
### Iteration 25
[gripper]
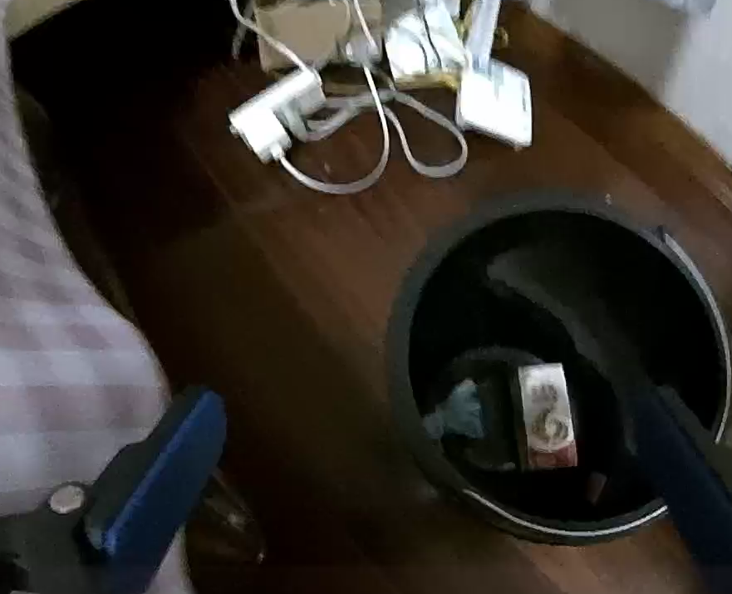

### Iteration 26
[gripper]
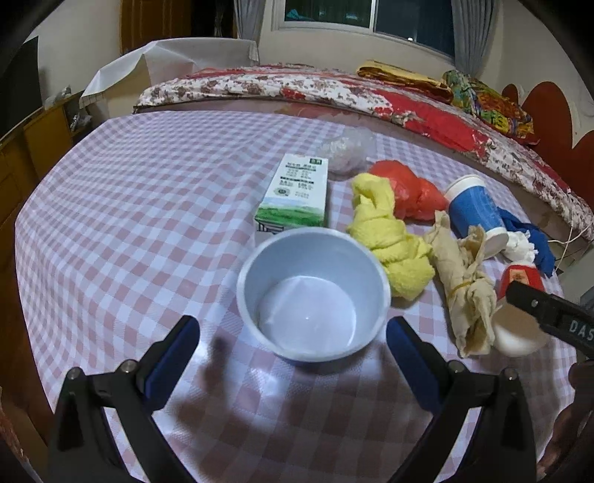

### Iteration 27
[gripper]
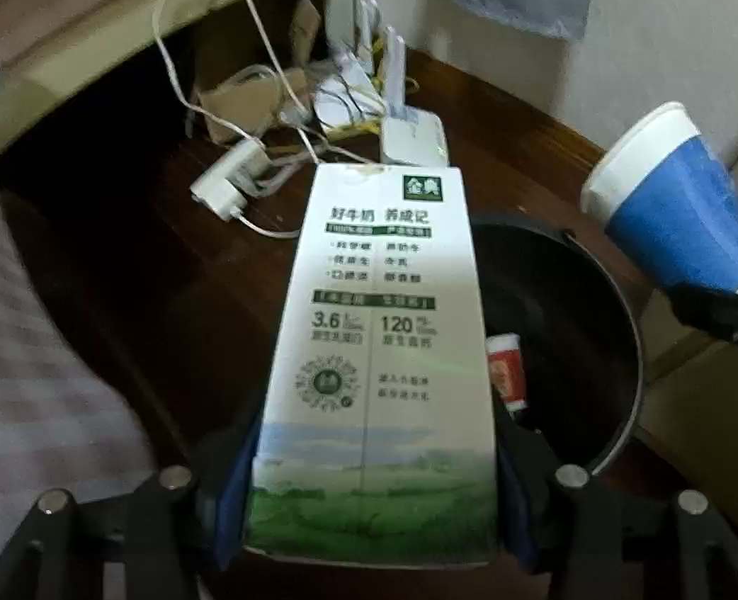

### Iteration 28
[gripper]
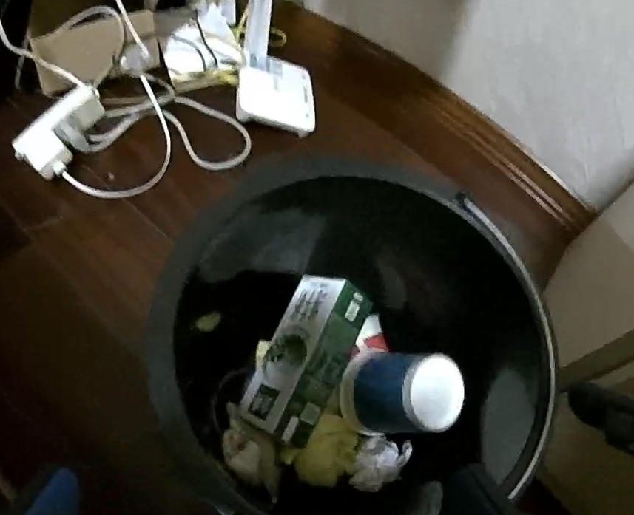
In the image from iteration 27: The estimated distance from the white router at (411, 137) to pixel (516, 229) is 15.6 inches.
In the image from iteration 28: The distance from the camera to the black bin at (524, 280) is 10.6 inches.
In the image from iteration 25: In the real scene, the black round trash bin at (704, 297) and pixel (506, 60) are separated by 23.7 inches, point to point.
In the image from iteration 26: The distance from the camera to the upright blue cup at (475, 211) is 7.3 inches.
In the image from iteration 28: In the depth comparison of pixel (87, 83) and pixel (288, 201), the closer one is pixel (288, 201).
